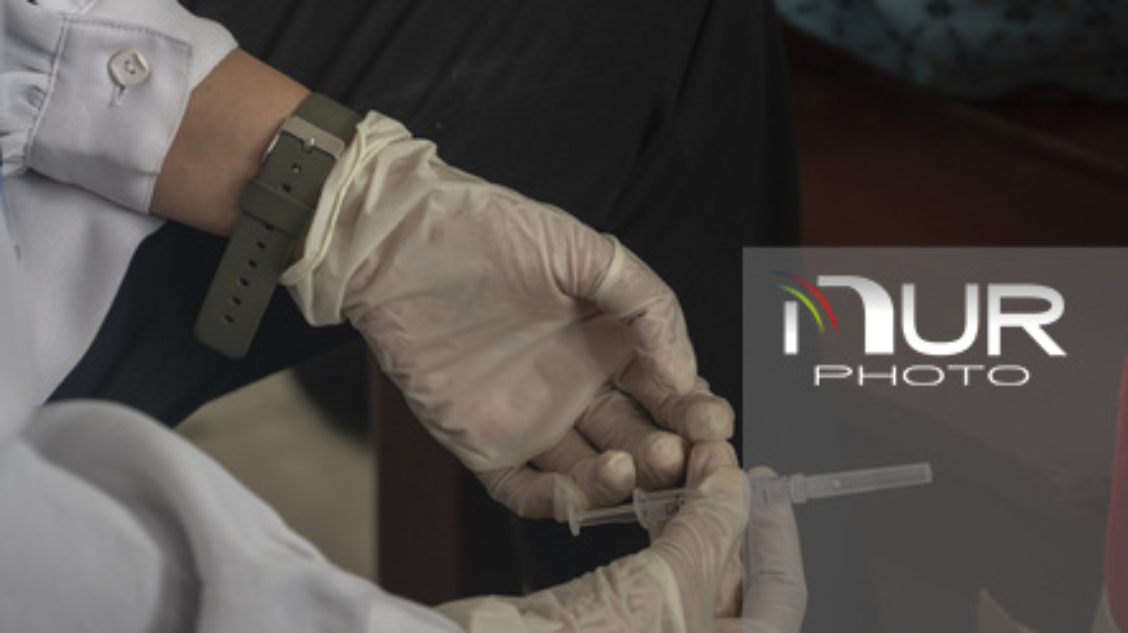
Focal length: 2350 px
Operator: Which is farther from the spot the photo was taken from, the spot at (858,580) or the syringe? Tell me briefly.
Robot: The spot at (858,580), by depth.
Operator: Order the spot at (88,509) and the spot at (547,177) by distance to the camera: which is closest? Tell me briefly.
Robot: The spot at (88,509), I think.
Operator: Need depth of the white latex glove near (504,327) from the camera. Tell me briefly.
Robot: 834 mm from the camera.
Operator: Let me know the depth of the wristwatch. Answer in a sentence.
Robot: It's 804 mm away.
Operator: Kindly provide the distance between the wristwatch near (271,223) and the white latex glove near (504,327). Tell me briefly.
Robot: roughly 89 mm
